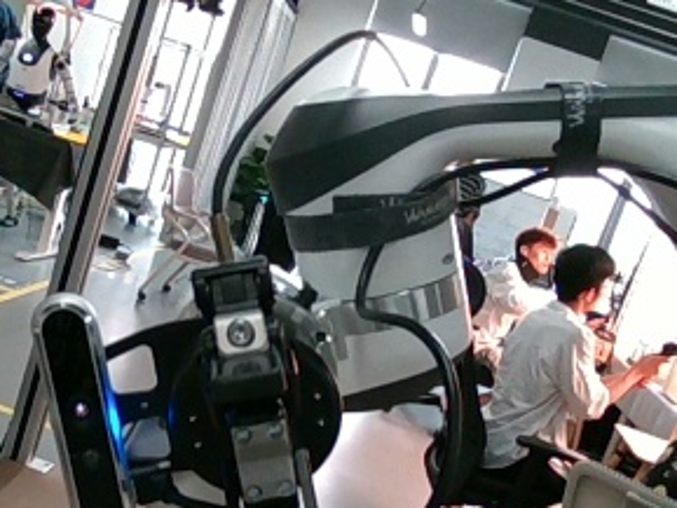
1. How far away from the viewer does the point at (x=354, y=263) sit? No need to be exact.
44 centimetres or so.
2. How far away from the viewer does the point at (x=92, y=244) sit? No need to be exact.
122 centimetres or so.
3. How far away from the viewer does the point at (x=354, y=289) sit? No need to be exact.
45 centimetres or so.
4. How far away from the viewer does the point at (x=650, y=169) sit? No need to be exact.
44 centimetres or so.
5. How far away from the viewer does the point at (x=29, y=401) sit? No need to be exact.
124 centimetres or so.
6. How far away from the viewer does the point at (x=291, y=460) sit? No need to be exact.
36 centimetres or so.
